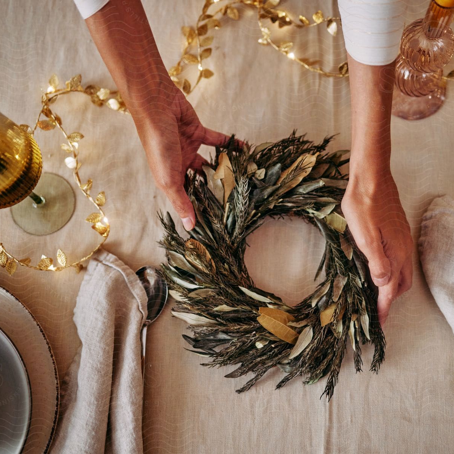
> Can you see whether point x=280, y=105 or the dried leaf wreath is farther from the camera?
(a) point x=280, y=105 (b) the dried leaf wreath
a
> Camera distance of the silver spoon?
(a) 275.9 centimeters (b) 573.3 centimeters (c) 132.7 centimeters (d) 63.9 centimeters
d
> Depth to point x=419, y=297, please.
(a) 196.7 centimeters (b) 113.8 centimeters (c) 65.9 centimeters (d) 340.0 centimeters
c
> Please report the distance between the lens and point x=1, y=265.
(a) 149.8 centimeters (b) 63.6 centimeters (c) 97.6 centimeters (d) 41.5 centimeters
b
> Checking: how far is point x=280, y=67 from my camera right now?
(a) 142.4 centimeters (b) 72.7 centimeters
b
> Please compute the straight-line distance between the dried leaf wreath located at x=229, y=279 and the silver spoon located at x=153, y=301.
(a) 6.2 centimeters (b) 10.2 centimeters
b
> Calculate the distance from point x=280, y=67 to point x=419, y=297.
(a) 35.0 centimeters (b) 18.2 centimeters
a
